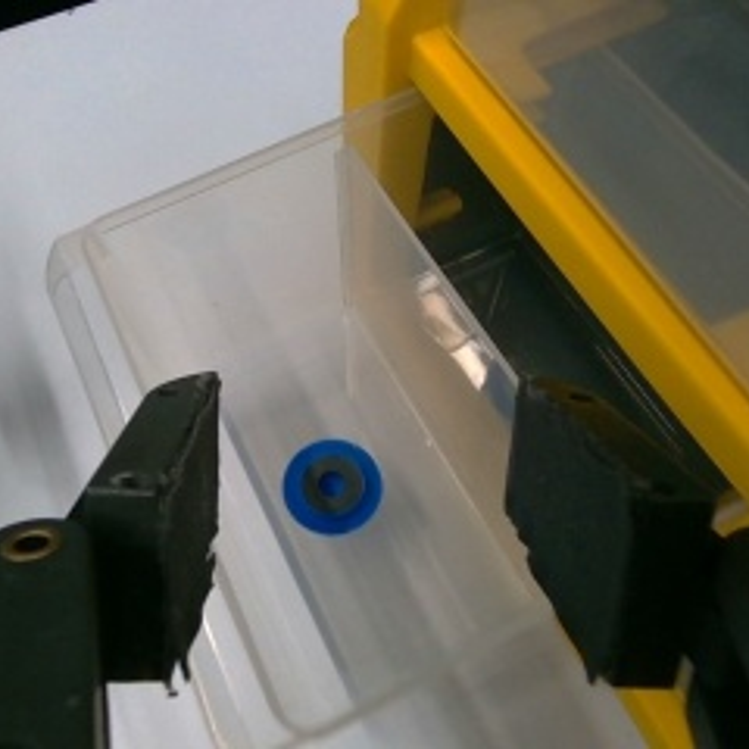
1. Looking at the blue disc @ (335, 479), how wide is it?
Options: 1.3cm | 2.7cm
2.7cm
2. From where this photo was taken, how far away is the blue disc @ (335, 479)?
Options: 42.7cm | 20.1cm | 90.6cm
20.1cm
